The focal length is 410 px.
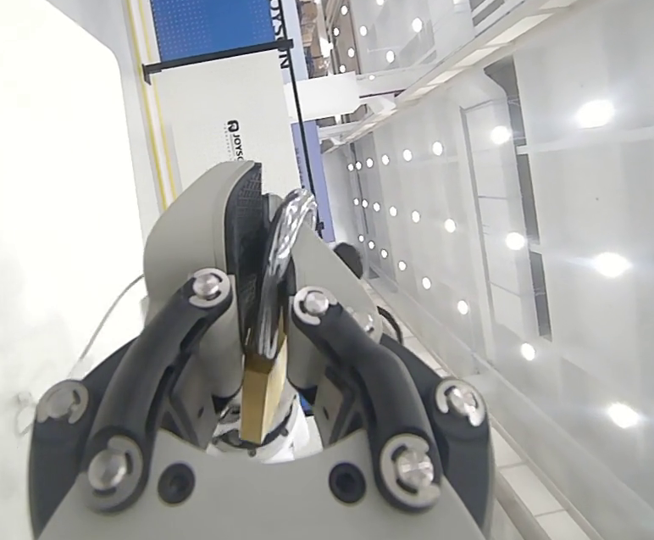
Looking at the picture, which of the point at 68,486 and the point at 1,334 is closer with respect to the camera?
the point at 68,486

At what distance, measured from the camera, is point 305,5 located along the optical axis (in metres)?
7.39

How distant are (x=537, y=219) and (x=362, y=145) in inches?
139.55

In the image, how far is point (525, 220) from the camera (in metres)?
6.84

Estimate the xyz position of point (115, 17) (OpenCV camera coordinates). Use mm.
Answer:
(-1281, -1527, 2118)

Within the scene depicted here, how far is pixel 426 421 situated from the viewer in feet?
0.24

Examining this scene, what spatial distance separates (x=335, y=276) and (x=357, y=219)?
28.745 ft

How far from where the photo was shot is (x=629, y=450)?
6439 mm

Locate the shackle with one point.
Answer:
(288,237)

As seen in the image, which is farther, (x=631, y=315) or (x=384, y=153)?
(x=384, y=153)

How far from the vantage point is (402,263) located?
8995 mm

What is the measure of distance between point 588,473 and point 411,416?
8674mm

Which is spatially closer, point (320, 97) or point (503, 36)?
point (503, 36)

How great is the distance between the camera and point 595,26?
5.21 metres

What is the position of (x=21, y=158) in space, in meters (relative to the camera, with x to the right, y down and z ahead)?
(-0.285, -0.101, 0.332)

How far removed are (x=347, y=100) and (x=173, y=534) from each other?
7865 millimetres

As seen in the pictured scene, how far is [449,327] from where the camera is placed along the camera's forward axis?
28.141ft

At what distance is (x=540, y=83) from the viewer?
19.863 ft
